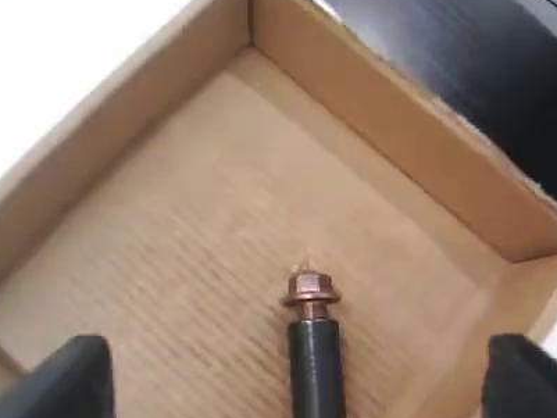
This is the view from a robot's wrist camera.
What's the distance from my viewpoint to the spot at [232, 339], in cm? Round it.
24 centimetres
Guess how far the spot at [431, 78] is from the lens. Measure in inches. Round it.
11 inches
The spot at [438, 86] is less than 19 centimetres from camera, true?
no
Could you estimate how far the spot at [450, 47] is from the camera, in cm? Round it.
29 centimetres
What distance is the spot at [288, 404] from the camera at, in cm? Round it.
24 centimetres
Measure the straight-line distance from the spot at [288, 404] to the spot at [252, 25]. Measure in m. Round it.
0.14 metres
